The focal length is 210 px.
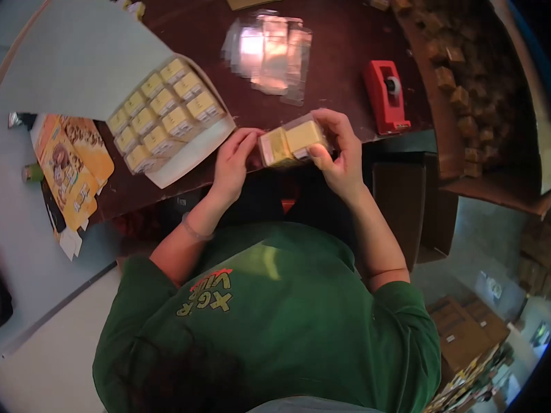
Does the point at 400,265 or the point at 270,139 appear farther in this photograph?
the point at 400,265

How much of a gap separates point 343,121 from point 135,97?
0.378 m

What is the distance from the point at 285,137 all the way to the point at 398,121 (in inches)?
9.60

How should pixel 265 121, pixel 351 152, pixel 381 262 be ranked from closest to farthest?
pixel 351 152 → pixel 381 262 → pixel 265 121

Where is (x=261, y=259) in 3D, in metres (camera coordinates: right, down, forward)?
(-0.019, 0.072, 0.279)

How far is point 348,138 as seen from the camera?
254 mm

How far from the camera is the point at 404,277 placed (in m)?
0.328

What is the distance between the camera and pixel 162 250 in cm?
33.5

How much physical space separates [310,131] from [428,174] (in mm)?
609

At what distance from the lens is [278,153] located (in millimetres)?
273

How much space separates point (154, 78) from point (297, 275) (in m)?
0.422

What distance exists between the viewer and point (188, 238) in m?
0.341

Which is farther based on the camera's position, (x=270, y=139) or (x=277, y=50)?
(x=277, y=50)

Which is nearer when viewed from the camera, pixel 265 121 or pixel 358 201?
pixel 358 201

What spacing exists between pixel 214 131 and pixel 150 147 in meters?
0.151

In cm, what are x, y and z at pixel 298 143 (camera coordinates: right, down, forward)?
(3.0, -8.0, 26.4)

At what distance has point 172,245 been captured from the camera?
0.337 m

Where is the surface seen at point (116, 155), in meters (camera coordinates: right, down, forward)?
(-0.394, -0.126, 0.408)

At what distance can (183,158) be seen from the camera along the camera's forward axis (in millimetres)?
424

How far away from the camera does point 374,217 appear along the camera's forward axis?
0.325m

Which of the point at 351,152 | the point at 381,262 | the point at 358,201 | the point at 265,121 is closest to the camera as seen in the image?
the point at 351,152

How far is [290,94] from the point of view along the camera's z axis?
0.382 metres

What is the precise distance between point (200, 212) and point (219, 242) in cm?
8.2
